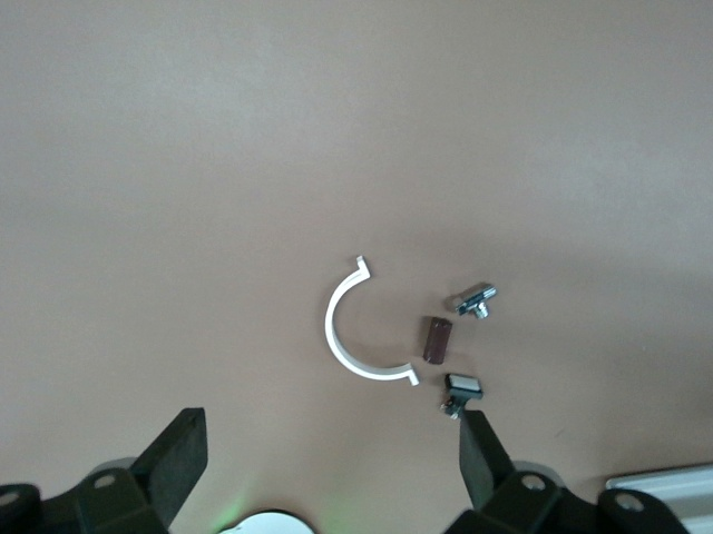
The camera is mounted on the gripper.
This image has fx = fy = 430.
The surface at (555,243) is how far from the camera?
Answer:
58.4 centimetres
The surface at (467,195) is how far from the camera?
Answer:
57.1 centimetres
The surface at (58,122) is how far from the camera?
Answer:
55.7 centimetres
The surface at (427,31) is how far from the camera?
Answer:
52.3 centimetres
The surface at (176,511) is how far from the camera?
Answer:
13.1 centimetres
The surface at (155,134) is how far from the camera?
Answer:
55.8 centimetres
